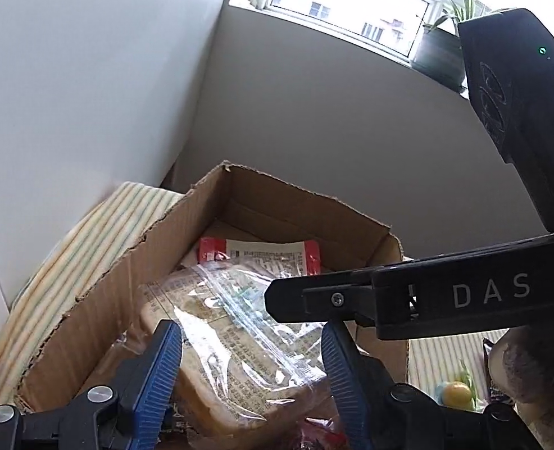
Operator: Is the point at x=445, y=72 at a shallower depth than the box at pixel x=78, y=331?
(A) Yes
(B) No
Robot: (B) No
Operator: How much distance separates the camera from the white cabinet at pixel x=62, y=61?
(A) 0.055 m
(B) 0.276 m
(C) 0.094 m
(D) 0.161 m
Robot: (D) 0.161 m
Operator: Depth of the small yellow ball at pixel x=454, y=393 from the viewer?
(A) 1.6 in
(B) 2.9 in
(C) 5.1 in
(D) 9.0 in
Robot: (D) 9.0 in
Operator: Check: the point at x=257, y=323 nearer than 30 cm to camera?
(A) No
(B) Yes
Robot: (B) Yes
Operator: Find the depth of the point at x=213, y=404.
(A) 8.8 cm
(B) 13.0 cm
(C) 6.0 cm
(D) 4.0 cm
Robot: (B) 13.0 cm
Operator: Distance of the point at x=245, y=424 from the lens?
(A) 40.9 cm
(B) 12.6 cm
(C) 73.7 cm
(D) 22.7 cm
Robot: (B) 12.6 cm
